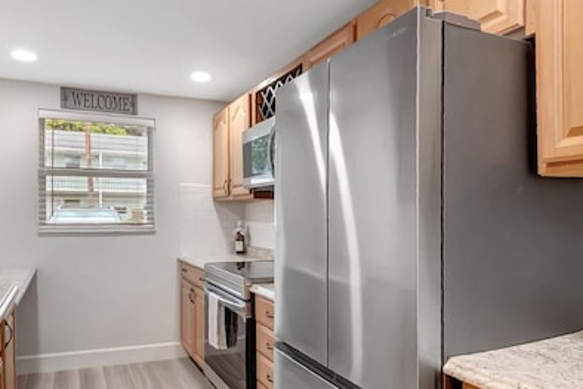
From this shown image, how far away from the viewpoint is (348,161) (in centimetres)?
153

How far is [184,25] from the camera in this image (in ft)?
8.08

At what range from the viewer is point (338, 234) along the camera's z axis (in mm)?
1578

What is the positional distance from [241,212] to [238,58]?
166 cm

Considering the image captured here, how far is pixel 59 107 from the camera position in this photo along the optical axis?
3585mm

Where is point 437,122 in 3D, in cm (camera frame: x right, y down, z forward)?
(39, -20, 129)

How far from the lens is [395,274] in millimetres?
1331

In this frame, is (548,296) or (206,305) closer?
(548,296)

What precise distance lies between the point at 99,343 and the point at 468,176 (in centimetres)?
339

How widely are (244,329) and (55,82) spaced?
2524 mm

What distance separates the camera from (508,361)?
1286mm

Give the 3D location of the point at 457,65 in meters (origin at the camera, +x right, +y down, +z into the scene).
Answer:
(0.46, -0.36, 1.33)

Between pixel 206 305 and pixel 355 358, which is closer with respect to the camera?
pixel 355 358

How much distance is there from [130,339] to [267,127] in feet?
7.40

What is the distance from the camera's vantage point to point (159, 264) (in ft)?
12.9

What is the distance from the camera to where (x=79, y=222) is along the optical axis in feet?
12.1

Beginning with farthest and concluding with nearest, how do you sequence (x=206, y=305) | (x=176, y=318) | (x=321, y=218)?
1. (x=176, y=318)
2. (x=206, y=305)
3. (x=321, y=218)

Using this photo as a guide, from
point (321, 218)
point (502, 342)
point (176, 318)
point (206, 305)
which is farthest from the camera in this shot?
point (176, 318)

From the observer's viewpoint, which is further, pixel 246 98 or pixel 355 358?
pixel 246 98

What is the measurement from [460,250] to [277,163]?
92 cm

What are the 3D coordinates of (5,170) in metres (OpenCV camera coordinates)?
(-2.25, -0.18, 3.40)

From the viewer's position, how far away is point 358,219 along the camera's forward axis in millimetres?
1478

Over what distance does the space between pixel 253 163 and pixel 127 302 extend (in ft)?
5.81
